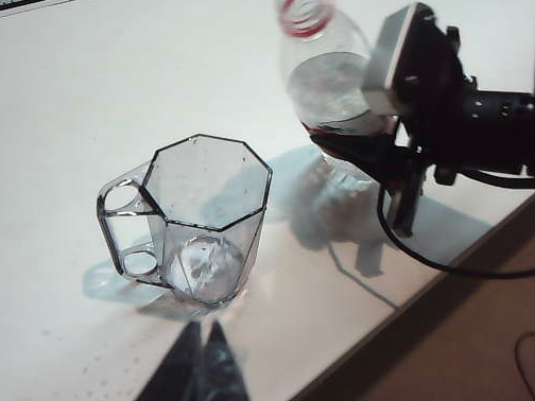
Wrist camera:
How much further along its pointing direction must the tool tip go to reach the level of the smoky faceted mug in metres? 0.213 meters
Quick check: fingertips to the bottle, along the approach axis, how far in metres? 0.244 meters
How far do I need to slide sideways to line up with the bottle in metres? right 0.056 meters
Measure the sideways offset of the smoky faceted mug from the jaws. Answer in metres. left 0.026 meters
